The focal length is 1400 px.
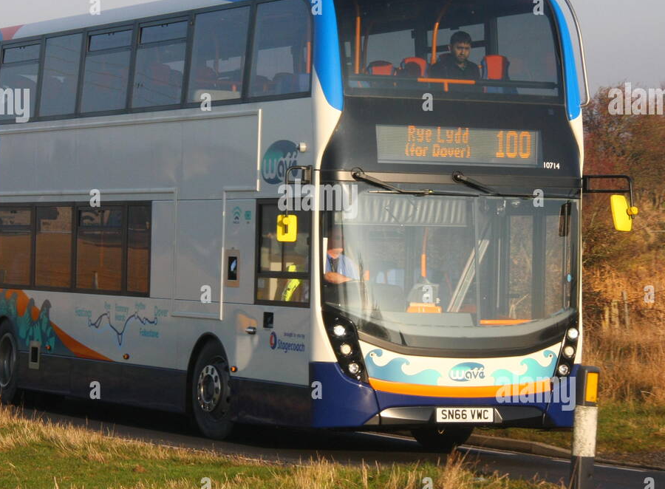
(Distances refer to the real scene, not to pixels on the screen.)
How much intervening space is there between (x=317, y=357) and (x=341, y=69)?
2773 mm

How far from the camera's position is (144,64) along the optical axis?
16633mm

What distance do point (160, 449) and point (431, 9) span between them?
5.15 meters

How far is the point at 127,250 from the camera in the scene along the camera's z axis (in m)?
16.9

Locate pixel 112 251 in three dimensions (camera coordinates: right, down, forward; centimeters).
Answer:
(-270, 9, 1719)

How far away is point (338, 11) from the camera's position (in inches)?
538

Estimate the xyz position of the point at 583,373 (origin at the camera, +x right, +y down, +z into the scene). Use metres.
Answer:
(1.87, 0.96, 10.47)

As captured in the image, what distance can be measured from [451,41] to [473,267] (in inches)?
91.8

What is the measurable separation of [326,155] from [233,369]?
9.23ft

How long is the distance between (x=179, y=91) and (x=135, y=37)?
4.26ft

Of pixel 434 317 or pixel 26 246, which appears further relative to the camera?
pixel 26 246

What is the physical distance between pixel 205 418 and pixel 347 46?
4.57 meters

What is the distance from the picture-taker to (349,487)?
10556 mm

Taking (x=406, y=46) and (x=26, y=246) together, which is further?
(x=26, y=246)

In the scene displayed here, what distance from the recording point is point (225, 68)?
15185 mm

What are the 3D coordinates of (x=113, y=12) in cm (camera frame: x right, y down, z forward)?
(-275, -291, 1756)

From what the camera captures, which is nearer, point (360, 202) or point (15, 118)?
point (360, 202)

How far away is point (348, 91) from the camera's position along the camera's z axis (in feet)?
44.3

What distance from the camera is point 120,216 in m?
17.0

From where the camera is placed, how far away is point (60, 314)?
18.2m

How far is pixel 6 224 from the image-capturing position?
19.4 meters
